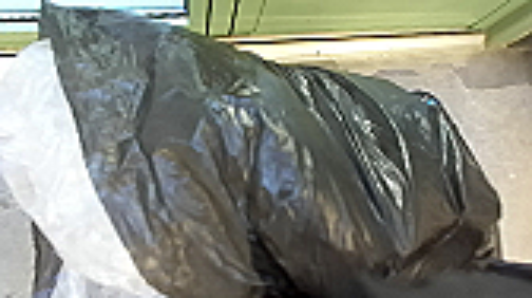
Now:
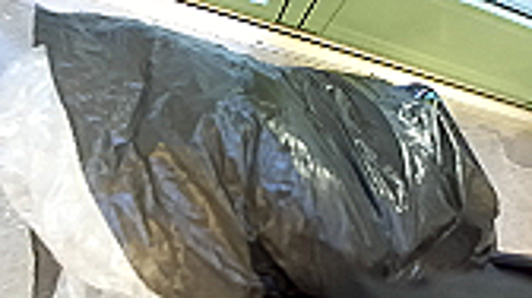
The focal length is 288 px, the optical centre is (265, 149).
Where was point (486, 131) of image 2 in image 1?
[439, 68]
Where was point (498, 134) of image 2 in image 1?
[453, 68]
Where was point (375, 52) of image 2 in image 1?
[313, 31]
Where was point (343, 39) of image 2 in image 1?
[278, 30]
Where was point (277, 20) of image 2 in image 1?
[208, 30]
